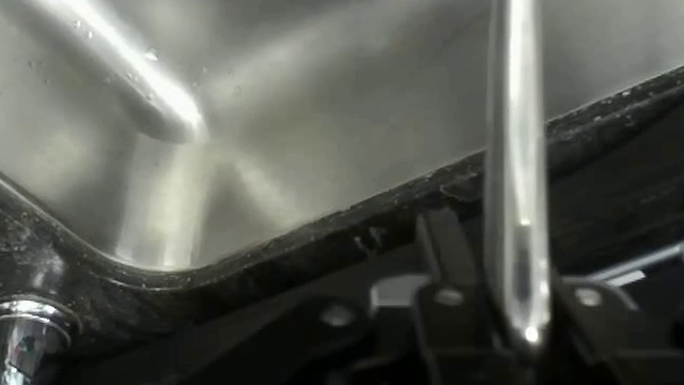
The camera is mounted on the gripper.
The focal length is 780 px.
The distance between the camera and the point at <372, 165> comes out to 40.1 cm.
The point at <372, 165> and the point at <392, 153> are 1.2 cm apart.
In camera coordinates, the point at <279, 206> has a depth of 42.1 cm.
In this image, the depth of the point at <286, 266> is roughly 39.5 cm.
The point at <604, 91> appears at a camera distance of 33.9 cm.
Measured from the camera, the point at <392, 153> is 39.7 cm away.
